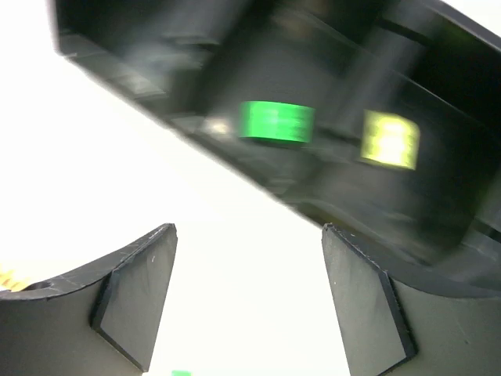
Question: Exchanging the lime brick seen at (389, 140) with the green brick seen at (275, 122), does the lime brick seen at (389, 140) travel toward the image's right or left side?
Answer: left

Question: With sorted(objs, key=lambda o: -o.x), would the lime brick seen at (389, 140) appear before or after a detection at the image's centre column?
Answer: before

